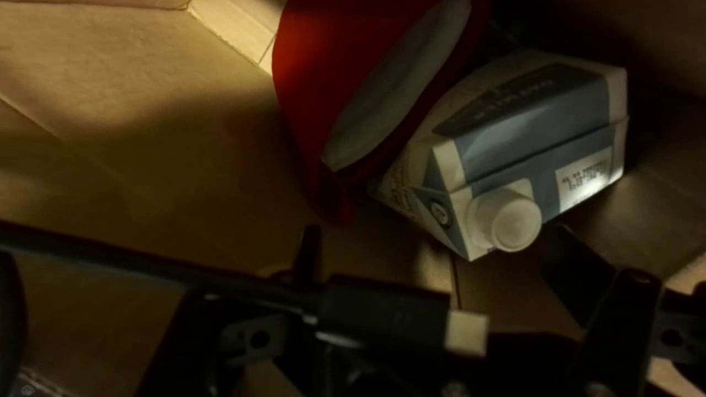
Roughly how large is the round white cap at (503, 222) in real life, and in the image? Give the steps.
Real size ≈ 2.7 cm
Edge pixels: (499, 249), (509, 189)
Size in the image = √((509 - 499)² + (249 - 189)²) = 61 px
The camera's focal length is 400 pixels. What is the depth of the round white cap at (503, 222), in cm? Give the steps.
Distance = focal length · real size / size in the image = 400 · 2.7 / 61 = 17.7 cm
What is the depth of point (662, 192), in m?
0.18
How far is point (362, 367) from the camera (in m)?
0.08
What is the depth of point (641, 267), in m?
0.16
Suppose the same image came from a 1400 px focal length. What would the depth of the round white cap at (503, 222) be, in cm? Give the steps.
Distance = focal length · real size / size in the image = 1400 · 2.7 / 61 = 62.0 cm
